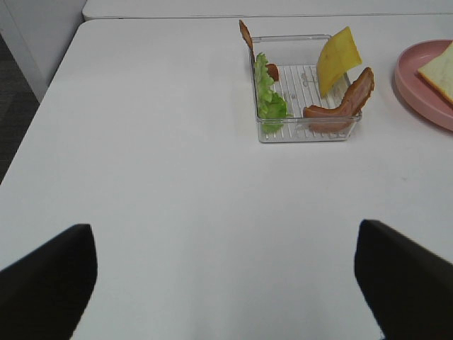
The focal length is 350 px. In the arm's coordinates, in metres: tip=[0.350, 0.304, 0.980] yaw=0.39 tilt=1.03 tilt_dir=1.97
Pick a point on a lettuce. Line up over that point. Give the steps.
Lettuce: at (271, 104)
Where the gripper would land: below the picture
Offset right in the picture: about 0.067 m
Offset up in the picture: about 0.299 m
Picture right, in the arm's axes = (cos(yaw), sin(yaw)) = (cos(0.39), sin(0.39)) = (0.925, 0.380)
Picture up, in the arm's axes = (-sin(yaw), cos(yaw)) = (-0.380, 0.925)
Move = offset right * picture right + offset up * picture up = 0.067 * (0.925, 0.380) + 0.299 * (-0.380, 0.925) = (-0.052, 0.302) m
New position = tip + move = (0.350, 0.304) + (-0.052, 0.302) = (0.298, 0.606) m
Length of the move = sqrt((-0.052)^2 + 0.302^2) = 0.306 m
Lined up to begin with (within 0.02 m)? 0.306 >= 0.02, so no
